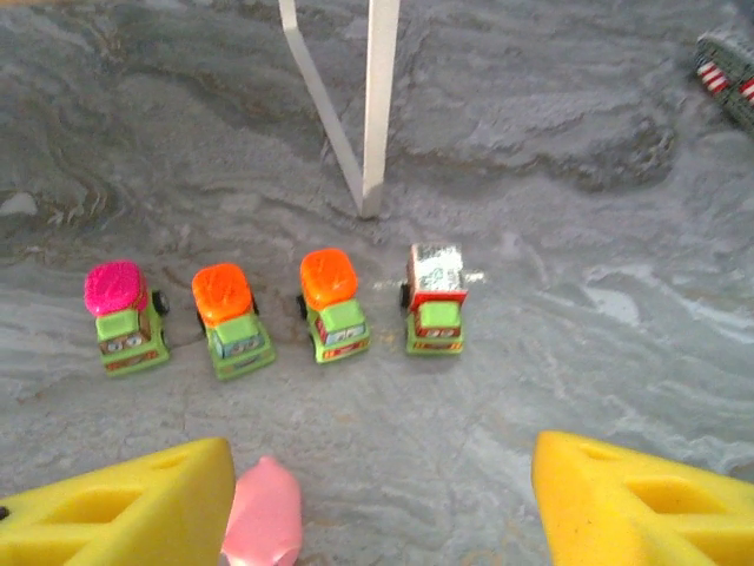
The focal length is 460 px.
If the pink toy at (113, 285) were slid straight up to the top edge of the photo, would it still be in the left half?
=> Yes
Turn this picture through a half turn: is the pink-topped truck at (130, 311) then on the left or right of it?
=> Right
